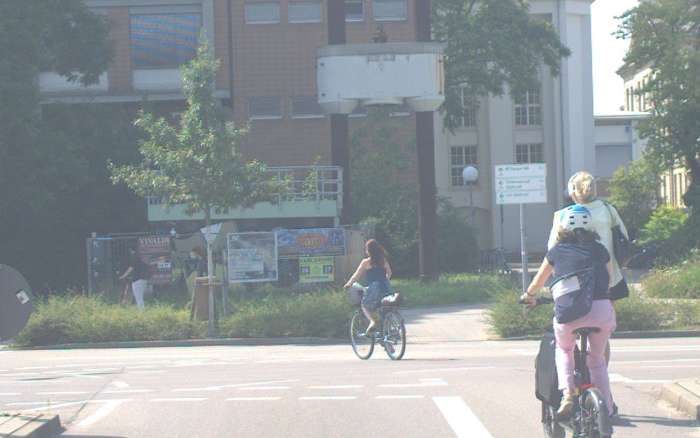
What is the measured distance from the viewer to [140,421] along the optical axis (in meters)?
17.1

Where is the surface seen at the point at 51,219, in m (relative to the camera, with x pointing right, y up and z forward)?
(-8.47, -0.01, 59.91)

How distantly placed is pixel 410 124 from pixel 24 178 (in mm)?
17366

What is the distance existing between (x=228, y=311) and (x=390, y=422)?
26.5 m

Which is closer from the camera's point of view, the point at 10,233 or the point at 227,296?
the point at 227,296

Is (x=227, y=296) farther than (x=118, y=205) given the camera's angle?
No

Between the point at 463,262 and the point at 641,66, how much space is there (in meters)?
18.0

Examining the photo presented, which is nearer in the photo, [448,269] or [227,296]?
[227,296]

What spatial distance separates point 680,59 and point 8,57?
33.0 meters

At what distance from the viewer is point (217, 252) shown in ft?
159

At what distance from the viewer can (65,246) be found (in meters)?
59.9

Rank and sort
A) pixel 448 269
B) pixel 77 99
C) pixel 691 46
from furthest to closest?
1. pixel 691 46
2. pixel 77 99
3. pixel 448 269

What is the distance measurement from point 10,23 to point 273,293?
405 inches

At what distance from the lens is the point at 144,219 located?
200 feet

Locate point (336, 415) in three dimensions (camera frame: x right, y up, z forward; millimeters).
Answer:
(-111, -1607, 17350)

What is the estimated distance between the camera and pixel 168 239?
5215 centimetres

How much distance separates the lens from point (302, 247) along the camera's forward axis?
2045 inches

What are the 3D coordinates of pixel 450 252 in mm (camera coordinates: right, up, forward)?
(2820, -936, 59146)

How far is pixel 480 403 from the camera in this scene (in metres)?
18.1

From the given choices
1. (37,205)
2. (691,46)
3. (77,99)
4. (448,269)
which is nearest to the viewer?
(37,205)

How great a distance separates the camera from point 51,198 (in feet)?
179

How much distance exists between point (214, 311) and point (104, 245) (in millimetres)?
18501

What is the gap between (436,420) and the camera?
16773mm
